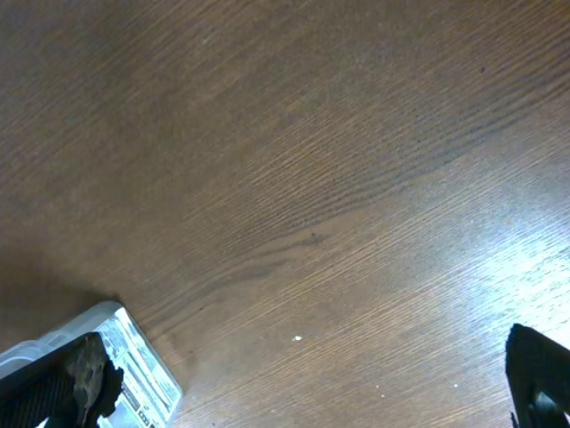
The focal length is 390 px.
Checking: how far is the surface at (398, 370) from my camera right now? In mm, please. 312
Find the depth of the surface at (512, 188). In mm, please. 276
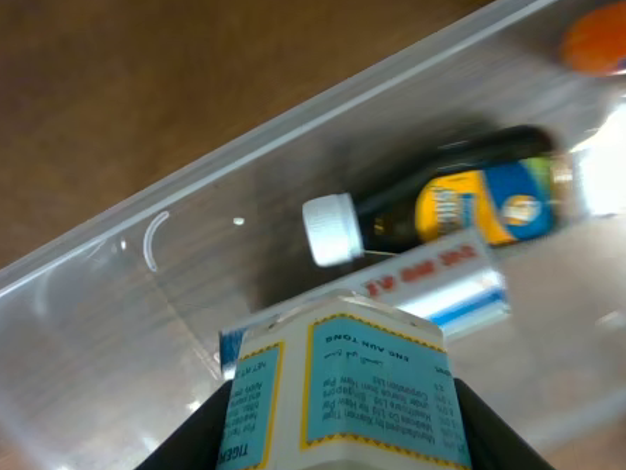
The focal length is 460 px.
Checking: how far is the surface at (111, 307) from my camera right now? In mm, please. 239
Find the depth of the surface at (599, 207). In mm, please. 229
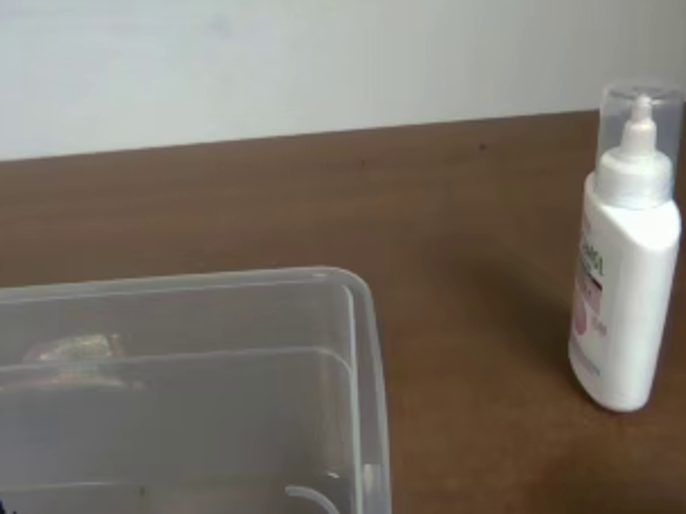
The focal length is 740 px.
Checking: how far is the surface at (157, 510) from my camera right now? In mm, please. 307
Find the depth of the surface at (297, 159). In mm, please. 579
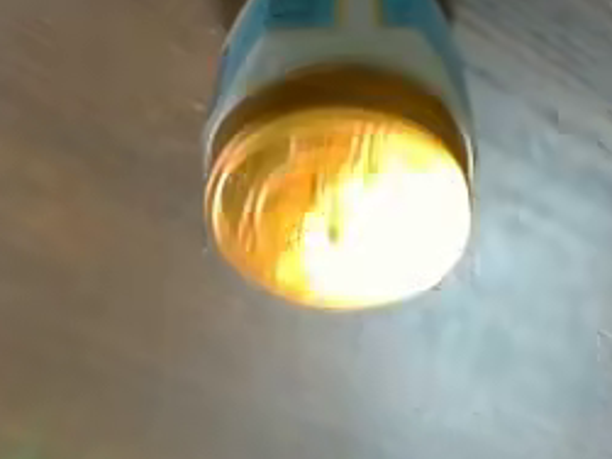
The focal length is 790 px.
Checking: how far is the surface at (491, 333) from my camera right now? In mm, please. 213
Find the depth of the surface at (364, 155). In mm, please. 107
